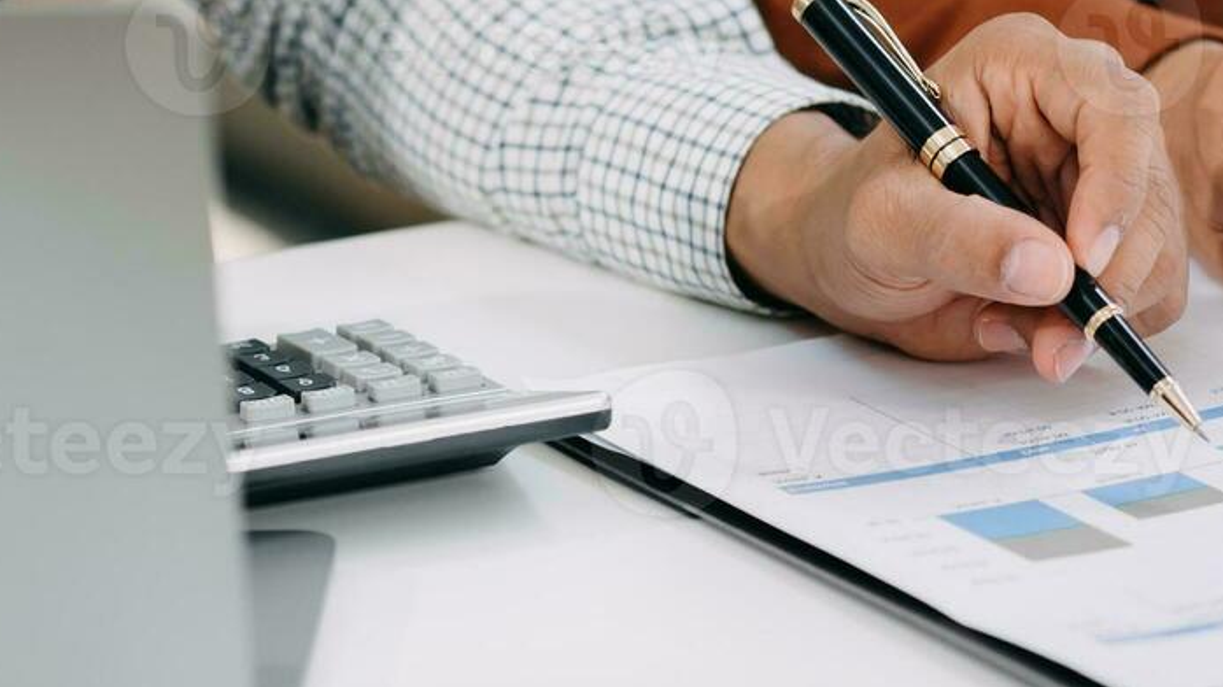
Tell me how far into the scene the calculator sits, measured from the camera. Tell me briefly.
The camera depth at the calculator is 0.92 metres.
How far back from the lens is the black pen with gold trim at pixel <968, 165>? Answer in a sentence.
Looking through the camera, the black pen with gold trim at pixel <968, 165> is about 0.99 metres away.
